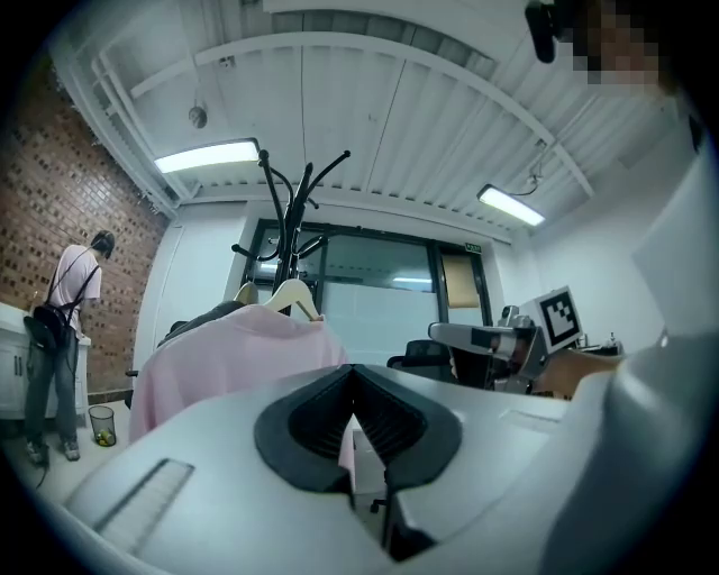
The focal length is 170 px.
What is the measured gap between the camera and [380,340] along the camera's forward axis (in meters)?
1.946

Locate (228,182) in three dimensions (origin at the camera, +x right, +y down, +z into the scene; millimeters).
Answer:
(-1644, -1357, 1718)

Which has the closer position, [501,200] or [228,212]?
[501,200]

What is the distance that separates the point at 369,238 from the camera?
2403 millimetres

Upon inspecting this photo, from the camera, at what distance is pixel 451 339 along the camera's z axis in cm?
18.1

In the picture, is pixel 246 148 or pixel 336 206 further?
pixel 336 206

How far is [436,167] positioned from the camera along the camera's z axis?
5.075ft

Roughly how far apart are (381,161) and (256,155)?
1.220 metres

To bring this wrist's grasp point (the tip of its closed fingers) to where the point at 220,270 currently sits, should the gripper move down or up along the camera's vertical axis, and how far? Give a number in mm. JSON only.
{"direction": "up", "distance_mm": 221}

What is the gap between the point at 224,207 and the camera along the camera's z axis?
1.815 metres

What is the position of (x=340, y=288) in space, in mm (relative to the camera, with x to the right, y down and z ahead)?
(-159, 32, 2074)

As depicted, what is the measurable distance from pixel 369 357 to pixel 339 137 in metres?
2.348

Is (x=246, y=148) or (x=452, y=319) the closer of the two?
(x=246, y=148)

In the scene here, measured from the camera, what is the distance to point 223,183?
1715mm

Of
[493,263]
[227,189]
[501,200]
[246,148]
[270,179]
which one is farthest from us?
[493,263]

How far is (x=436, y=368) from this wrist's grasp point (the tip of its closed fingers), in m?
1.190

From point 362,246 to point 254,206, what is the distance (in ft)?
5.091

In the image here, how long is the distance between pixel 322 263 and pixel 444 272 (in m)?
1.774

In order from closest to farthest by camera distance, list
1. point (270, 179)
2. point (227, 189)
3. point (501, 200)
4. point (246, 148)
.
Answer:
point (270, 179)
point (246, 148)
point (501, 200)
point (227, 189)

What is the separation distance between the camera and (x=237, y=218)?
177.9 centimetres

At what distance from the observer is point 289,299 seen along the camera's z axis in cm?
32.1

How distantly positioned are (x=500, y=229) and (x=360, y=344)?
9.651 feet

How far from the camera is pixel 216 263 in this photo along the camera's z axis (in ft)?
5.170

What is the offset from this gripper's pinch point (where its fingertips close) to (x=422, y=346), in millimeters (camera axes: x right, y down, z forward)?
(463, 364, 959)

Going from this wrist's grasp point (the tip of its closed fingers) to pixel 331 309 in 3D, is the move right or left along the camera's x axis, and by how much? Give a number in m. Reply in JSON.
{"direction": "left", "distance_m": 0.268}

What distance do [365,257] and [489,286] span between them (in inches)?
79.48

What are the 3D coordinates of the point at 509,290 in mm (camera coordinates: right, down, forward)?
(2337, 73, 2016)
